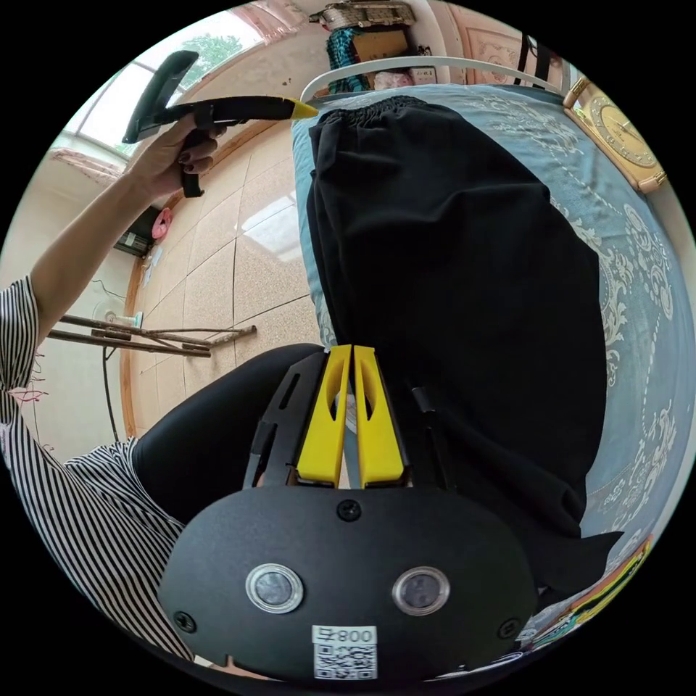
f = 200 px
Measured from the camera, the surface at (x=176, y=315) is 5 feet away.
